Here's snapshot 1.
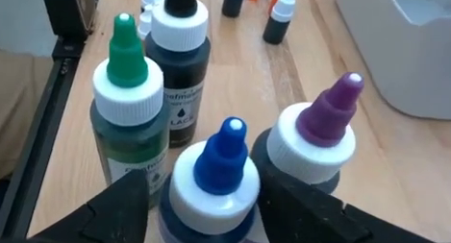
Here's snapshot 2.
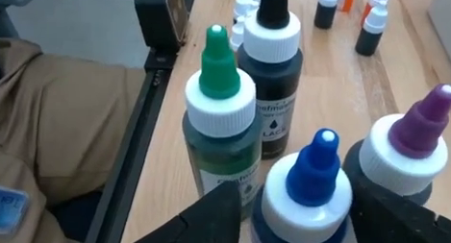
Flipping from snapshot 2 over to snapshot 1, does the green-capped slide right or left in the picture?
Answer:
left
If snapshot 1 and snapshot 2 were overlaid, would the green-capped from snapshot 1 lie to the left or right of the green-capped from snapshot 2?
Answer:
left
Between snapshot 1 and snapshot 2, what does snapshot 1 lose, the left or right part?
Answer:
left
